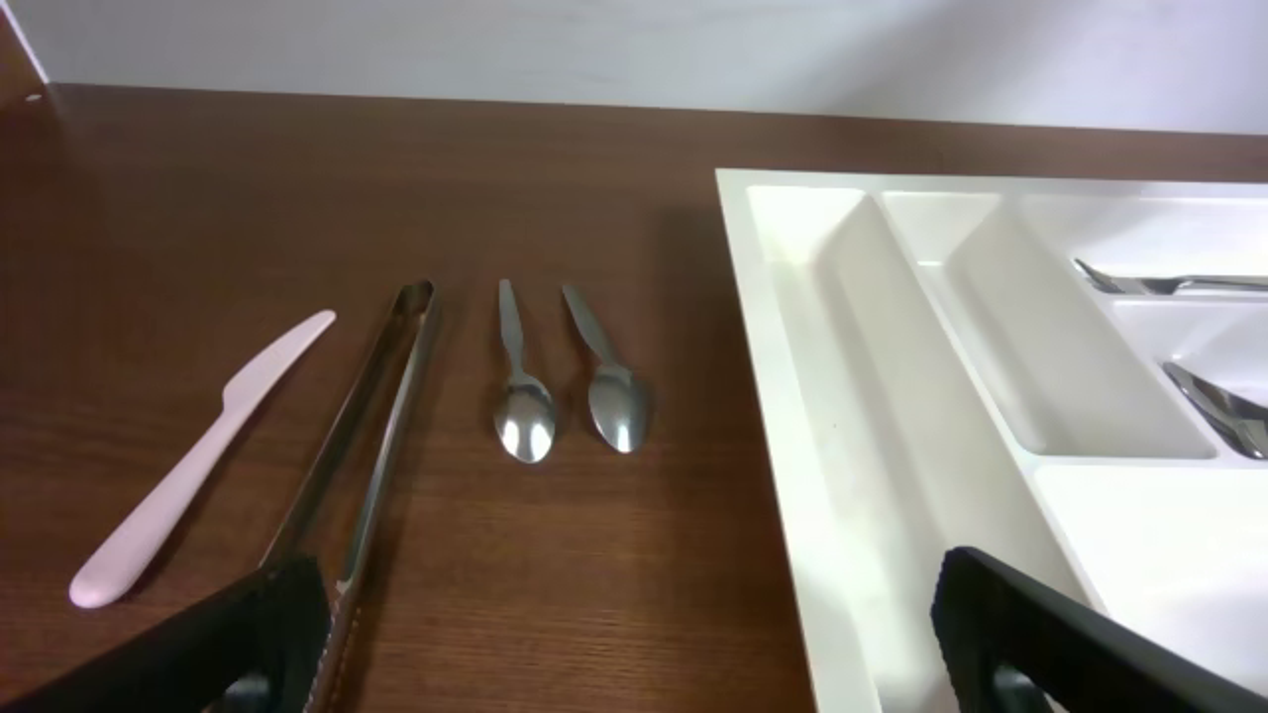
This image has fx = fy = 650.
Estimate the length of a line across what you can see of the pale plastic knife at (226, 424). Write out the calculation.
Physical size ~ 16.7 cm
Edge pixels: (82, 607), (315, 313)
Apparent size = sqrt((315 - 82)**2 + (607 - 313)**2) = 375 px
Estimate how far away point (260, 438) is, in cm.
29.1
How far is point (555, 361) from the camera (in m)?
0.335
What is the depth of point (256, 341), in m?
0.339
